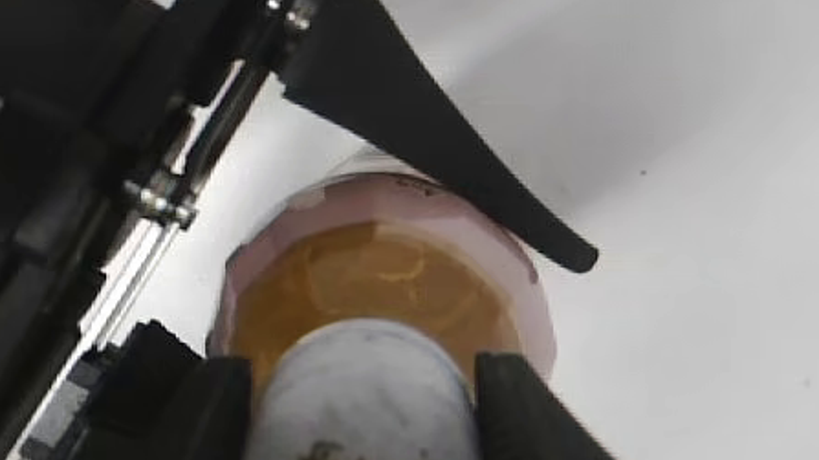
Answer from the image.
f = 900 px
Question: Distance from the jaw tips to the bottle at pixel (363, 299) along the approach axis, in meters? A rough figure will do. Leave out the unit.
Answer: 0.03

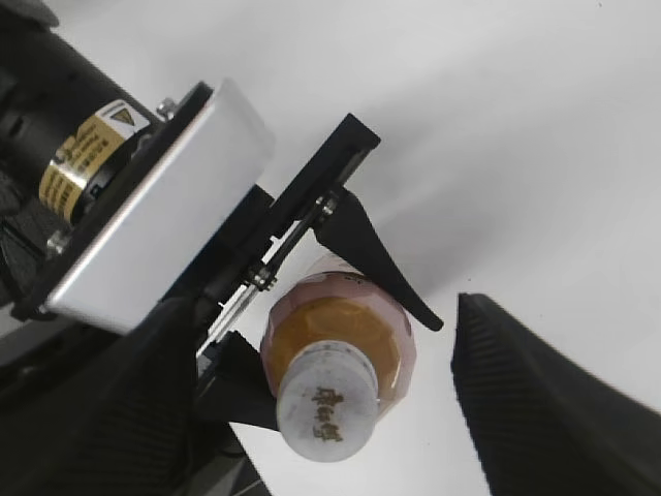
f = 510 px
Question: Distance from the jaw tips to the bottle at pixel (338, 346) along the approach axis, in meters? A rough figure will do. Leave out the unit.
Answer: 0.04

